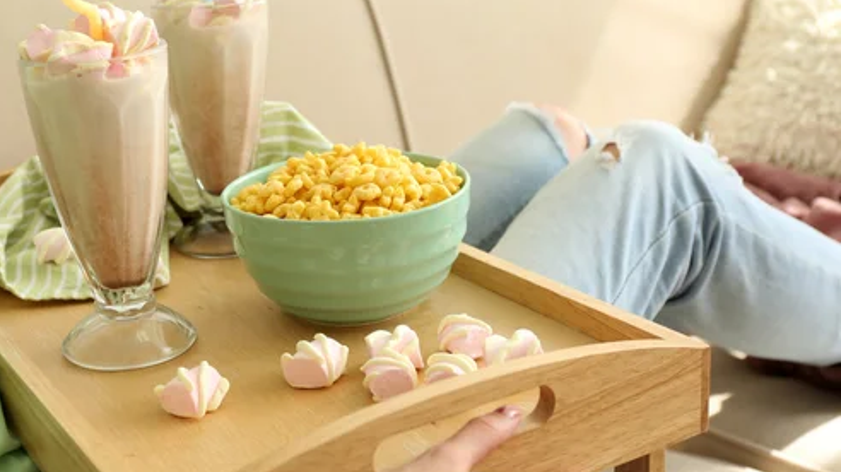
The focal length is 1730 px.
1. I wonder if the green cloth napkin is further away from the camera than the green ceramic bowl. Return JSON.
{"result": true}
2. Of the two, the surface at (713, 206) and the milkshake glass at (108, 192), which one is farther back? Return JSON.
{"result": "surface at (713, 206)"}
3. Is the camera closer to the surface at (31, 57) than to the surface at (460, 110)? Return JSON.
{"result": true}
